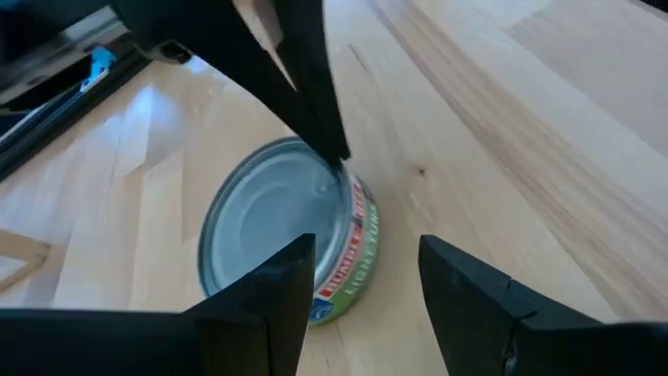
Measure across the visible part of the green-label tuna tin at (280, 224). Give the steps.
Actual size ≈ 8.2 cm
Edges: (212, 205), (376, 251)
Size in the image = √((376 − 212)² + (251 − 205)²) = 170 px
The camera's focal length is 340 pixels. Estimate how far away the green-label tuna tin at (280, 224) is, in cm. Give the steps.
Distance = focal length × actual size / size in the image = 340 × 8.2 / 170 = 16.4 cm
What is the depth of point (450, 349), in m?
0.08
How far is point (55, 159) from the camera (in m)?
0.42
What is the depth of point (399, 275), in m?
0.14
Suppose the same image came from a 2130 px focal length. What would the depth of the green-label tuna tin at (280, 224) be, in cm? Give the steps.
Distance = focal length × actual size / size in the image = 2130 × 8.2 / 170 = 102.7 cm
